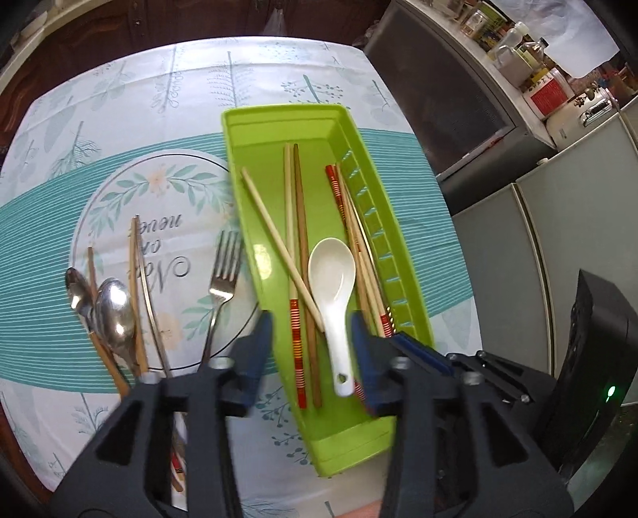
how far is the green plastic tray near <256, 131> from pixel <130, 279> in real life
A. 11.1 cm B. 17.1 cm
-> B
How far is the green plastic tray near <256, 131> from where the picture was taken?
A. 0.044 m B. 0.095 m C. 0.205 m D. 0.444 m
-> C
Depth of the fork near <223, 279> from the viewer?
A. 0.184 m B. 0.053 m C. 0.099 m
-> A
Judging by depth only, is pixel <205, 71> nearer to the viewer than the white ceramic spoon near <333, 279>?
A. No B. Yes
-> A
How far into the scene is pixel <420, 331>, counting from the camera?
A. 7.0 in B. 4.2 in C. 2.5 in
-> A
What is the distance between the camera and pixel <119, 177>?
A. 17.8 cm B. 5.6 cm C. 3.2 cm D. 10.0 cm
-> A
